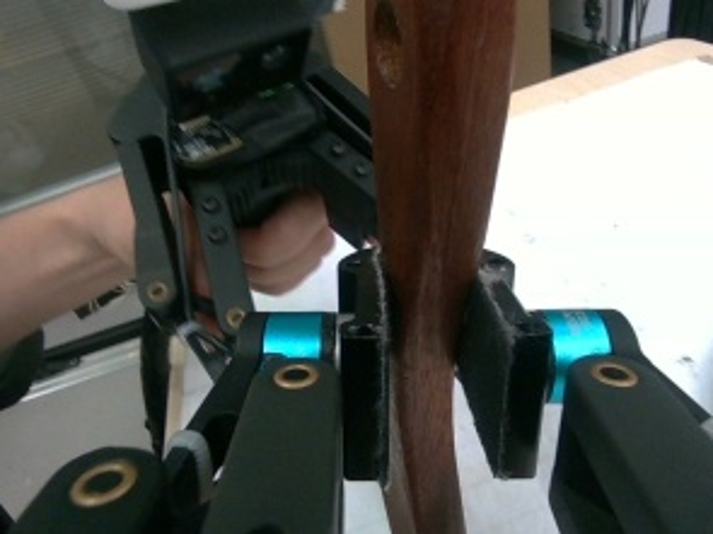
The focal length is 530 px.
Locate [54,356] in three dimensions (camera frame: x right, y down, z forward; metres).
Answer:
(-0.815, 0.242, 1.427)

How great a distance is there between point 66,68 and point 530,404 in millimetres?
2709

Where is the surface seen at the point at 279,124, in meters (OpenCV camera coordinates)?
(-0.024, -0.045, 0.165)

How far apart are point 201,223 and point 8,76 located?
268.6cm

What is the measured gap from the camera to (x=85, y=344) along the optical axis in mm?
1438

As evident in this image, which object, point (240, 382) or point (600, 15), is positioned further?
point (600, 15)

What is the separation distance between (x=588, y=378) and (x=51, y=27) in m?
2.70

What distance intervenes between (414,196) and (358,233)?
10.1 cm

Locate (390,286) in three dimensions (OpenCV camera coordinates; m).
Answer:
(0.006, 0.004, 0.095)

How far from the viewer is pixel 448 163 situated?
7.8 cm

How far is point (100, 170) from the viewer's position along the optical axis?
2.57 metres

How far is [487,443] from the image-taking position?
89mm

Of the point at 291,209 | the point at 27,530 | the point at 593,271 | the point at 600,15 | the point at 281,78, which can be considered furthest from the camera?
the point at 600,15

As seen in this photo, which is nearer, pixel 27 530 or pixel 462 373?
pixel 27 530

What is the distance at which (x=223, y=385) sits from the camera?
7.8cm

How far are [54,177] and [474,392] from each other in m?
2.89

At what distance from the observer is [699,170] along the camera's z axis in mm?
360

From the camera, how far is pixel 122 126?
0.525ft

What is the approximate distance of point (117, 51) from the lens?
2.32m

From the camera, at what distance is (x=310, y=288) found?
1.213ft

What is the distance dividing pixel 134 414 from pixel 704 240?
1233mm

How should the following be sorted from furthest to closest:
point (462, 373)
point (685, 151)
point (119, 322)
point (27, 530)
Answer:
point (119, 322) > point (685, 151) > point (462, 373) > point (27, 530)
